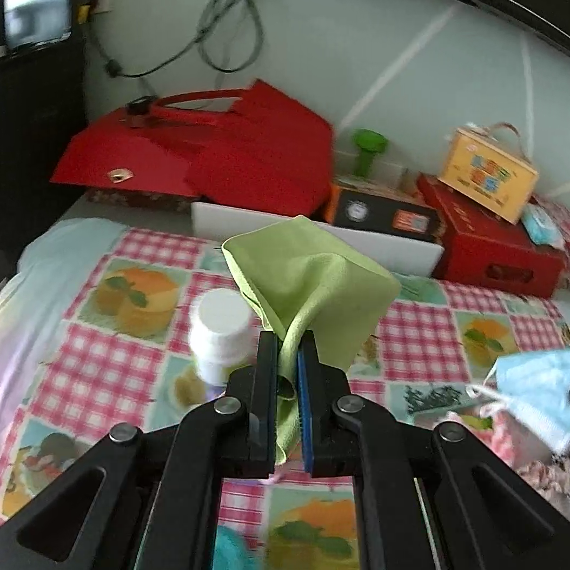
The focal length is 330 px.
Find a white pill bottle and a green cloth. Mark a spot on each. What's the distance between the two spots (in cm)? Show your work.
White pill bottle: at (221, 333), depth ≈ 25.6 cm
Green cloth: at (310, 284), depth ≈ 13.9 cm
Difference in the image plane ≈ 7.8 cm
Depth difference = 25.6 - 13.9 = 11.7 cm
Distance = √(difference in the image plane² + depth difference²) = √(7.8² + 11.7²) = 14.1 cm
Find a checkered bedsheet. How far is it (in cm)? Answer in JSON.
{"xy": [110, 360], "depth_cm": 31.3}
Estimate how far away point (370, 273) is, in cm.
14.4
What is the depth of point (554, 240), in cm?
55.5
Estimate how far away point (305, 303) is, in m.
0.130
